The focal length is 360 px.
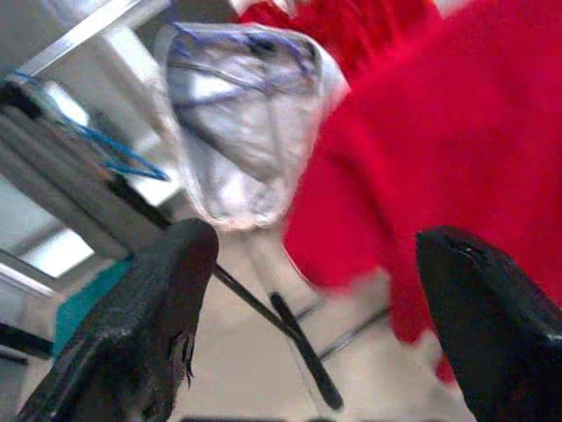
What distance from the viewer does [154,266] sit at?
71 mm

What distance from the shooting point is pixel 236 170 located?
0.646 m

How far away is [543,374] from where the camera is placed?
60 millimetres

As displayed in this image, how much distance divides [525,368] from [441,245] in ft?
0.102

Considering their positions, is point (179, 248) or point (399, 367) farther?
point (399, 367)

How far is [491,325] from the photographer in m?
0.070

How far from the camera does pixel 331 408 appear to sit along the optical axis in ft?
2.896

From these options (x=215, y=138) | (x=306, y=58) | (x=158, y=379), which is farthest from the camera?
(x=215, y=138)

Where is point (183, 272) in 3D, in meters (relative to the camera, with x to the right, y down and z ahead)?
(-0.021, 0.013, 0.075)

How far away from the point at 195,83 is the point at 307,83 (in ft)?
0.600

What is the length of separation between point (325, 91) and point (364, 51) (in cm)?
13.6

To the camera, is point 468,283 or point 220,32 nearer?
point 468,283

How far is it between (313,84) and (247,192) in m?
0.222

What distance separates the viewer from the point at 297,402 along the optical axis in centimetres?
92.7

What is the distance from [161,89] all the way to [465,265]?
548 mm

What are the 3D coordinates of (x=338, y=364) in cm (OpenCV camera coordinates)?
(14.4, 39.6, 93.6)

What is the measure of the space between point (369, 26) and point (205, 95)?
0.266m

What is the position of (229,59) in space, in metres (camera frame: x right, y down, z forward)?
(-0.078, -0.221, 0.510)

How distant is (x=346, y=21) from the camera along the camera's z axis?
51.4 centimetres

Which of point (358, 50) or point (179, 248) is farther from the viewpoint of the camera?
point (358, 50)

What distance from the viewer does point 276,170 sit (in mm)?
680

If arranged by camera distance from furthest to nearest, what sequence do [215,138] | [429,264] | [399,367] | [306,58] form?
1. [399,367]
2. [215,138]
3. [306,58]
4. [429,264]

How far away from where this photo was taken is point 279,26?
1.790ft
